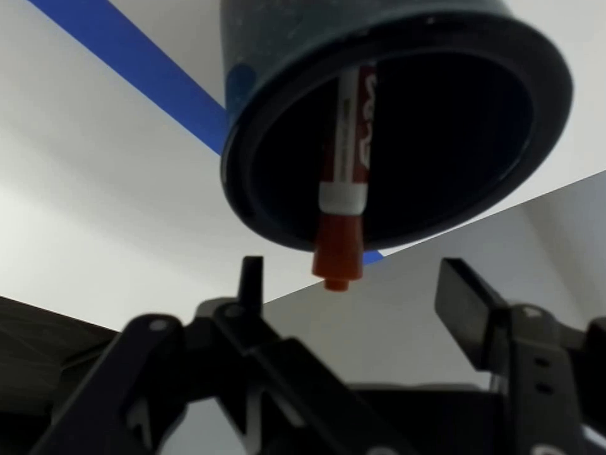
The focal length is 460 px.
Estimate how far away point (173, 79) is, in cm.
21.3
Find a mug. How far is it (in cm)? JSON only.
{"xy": [293, 38], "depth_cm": 11.9}
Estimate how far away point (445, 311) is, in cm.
16.0
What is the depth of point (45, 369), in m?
2.447
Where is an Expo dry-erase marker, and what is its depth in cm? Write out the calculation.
Position in the image: (345, 157)
Edge pixels: (321, 175), (368, 179)
Apparent size = √((368 - 321)² + (179 - 175)²) = 47 px
Actual size ≈ 1.6 cm
Distance from the camera = focal length · actual size / apparent size = 460 · 1.6 / 47 = 15.7 cm
